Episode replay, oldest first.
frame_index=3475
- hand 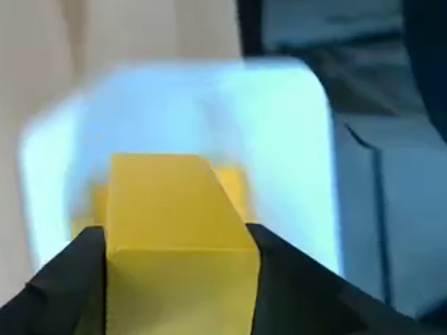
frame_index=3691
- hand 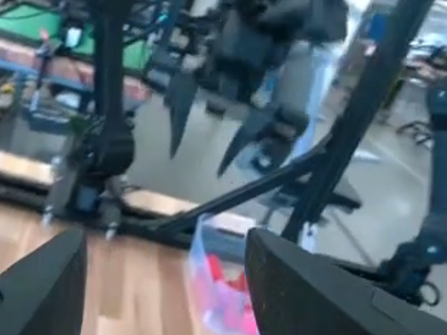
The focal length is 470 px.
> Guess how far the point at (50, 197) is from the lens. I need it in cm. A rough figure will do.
75
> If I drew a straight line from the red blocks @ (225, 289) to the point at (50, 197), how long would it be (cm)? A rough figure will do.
33
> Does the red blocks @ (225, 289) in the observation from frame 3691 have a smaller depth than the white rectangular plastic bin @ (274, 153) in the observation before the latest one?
no
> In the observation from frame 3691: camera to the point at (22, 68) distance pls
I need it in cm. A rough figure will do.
162
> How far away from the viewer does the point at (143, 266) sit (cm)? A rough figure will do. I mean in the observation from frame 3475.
9
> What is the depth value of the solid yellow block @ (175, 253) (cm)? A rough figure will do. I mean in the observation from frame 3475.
9
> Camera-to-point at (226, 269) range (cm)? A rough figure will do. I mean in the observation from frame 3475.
9
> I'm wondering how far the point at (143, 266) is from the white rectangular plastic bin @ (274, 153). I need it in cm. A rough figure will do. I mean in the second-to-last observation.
20
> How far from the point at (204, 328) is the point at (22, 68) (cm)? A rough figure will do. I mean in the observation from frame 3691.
134
